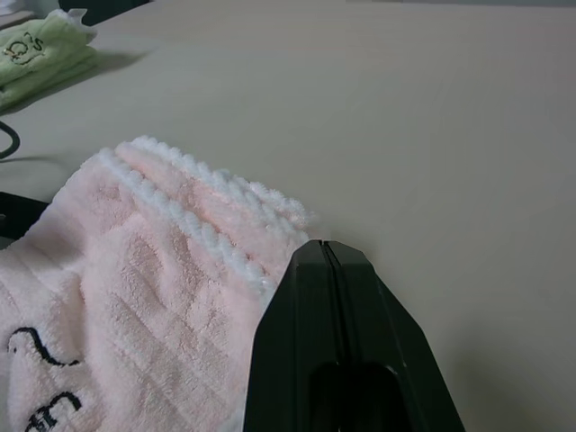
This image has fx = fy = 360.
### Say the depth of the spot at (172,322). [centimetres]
~12.9 cm

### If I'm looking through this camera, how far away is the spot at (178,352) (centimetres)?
~12.3 cm

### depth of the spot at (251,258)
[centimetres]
~13.0 cm

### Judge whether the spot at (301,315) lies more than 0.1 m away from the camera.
nope

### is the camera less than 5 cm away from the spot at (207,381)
nope

